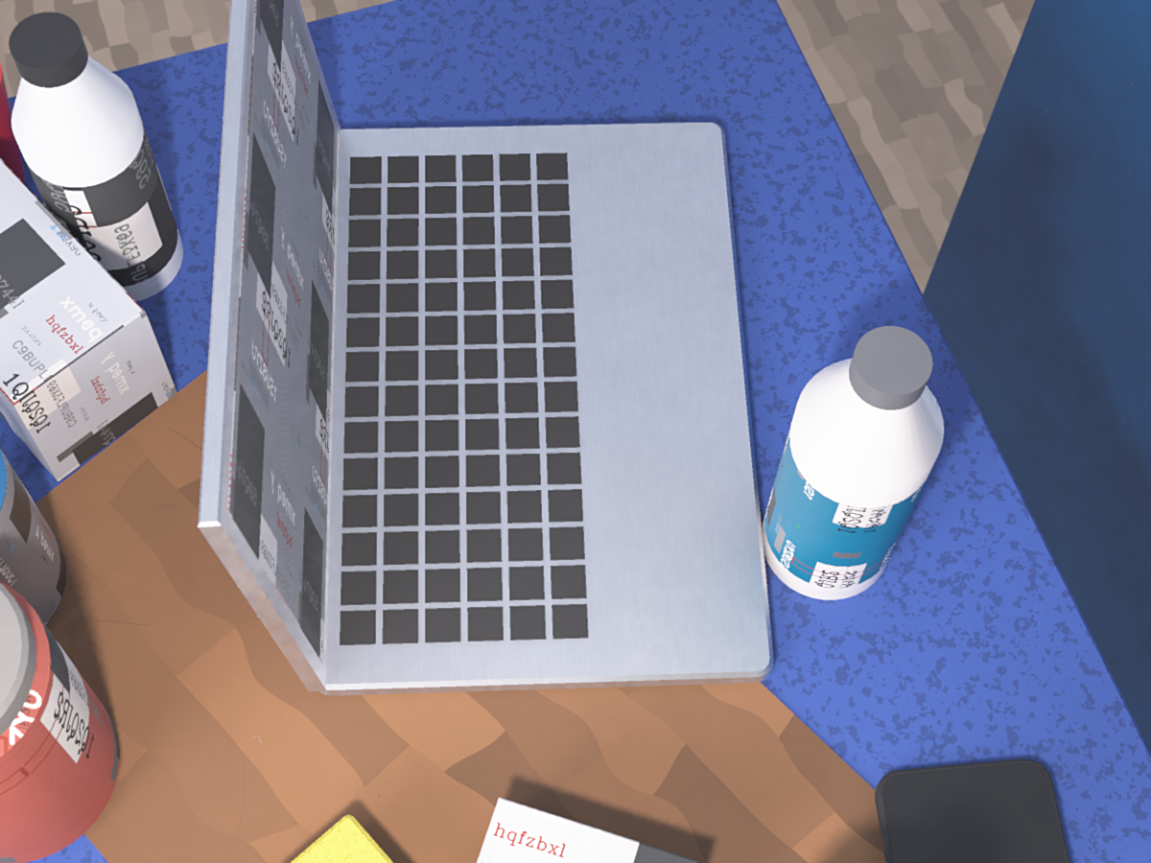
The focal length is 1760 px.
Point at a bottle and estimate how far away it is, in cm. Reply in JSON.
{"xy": [853, 466], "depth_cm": 70.0}
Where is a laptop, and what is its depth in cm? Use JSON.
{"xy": [477, 394], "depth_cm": 84.2}
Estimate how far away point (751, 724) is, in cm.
78.5
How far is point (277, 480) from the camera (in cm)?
70.5
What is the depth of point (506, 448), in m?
0.829
